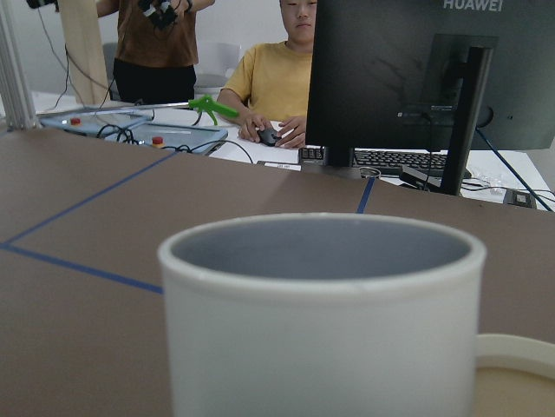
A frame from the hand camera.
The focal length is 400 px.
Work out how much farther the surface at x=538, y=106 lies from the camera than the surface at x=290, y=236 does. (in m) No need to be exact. 0.64
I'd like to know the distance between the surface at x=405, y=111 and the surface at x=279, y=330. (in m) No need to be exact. 0.75
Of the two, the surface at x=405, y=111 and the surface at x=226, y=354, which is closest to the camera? surface at x=226, y=354
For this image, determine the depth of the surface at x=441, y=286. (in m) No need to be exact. 0.09
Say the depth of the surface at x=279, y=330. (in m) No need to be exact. 0.09
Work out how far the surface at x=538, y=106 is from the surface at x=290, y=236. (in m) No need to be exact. 0.84
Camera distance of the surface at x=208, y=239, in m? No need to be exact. 0.14
